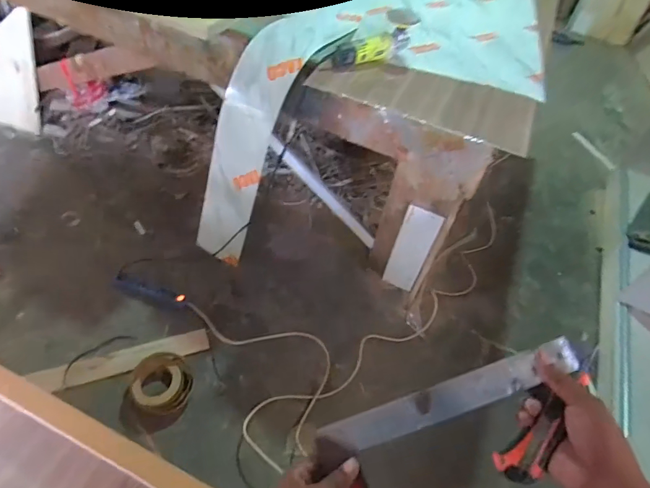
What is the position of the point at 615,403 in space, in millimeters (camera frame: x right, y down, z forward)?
(990, 543, 1435)

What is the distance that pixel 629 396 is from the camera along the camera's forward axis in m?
1.437

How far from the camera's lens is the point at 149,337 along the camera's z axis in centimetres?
153.4

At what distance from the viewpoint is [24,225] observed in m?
1.808

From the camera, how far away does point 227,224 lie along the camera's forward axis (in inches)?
63.42

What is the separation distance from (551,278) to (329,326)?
40.26 inches

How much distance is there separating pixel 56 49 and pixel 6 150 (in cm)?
63.7

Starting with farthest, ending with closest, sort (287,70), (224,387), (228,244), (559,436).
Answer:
(228,244)
(224,387)
(287,70)
(559,436)

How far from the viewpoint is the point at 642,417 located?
139.9 centimetres

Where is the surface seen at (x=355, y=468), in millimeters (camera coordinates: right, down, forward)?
(34, 247, 465)

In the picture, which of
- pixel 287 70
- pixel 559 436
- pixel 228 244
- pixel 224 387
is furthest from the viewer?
pixel 228 244

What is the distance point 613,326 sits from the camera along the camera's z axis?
161.0 centimetres

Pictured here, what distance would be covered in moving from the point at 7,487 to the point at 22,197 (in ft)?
4.823

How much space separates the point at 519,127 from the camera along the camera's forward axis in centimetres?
109.2

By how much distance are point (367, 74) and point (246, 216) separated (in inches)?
24.28

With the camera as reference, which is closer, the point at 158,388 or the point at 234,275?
the point at 158,388

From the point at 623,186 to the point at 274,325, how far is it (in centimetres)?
188.5

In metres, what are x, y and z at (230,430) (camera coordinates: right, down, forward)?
(-0.307, 0.607, 1.370)

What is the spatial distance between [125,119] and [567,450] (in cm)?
245.2

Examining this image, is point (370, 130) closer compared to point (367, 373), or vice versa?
point (370, 130)

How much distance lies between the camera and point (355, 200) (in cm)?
208.1

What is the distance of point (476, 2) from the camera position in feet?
5.734

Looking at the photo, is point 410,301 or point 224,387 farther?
point 410,301
